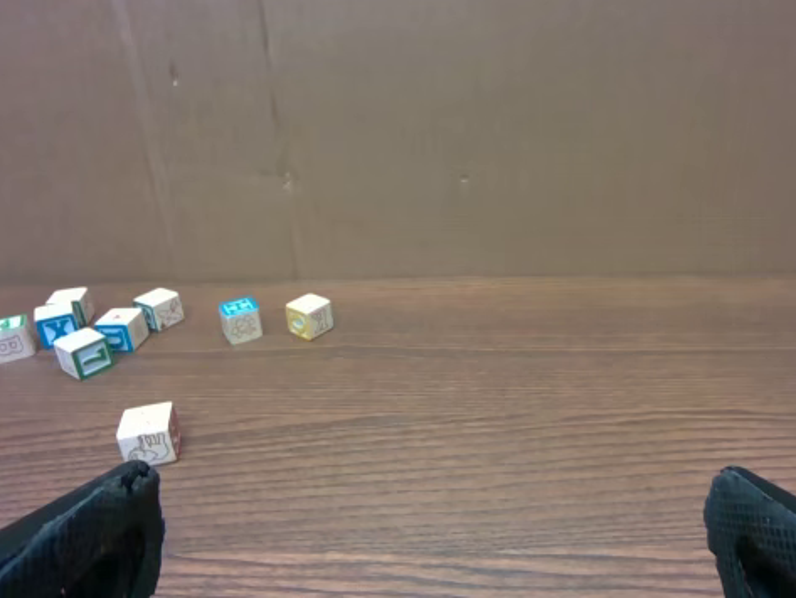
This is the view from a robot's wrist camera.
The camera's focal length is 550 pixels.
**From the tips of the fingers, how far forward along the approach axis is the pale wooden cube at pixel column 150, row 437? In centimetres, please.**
~20.8 centimetres.

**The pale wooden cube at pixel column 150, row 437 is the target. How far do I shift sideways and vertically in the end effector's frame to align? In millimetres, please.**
193 millimetres left, 160 millimetres down.

